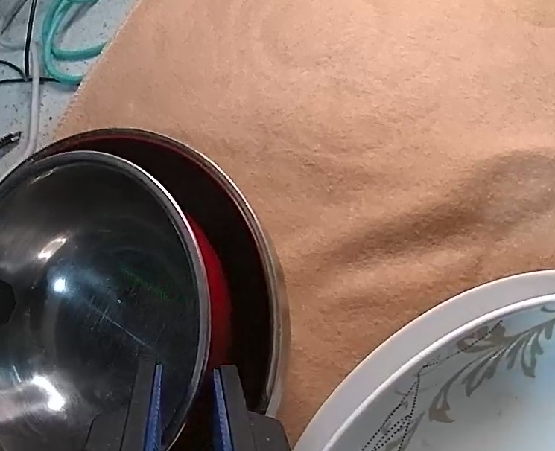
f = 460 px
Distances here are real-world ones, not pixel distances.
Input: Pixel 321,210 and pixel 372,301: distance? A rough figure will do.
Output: 5 centimeters.
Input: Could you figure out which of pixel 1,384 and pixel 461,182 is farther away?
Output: Pixel 461,182.
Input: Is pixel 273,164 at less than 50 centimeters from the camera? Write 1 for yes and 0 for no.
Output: 1
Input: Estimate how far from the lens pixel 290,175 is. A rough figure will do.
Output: 21 centimeters.
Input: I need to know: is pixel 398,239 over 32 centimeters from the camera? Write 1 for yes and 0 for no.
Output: 0
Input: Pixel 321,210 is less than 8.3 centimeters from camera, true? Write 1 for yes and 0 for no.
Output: 0
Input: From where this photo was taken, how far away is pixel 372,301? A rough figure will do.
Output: 18 centimeters.
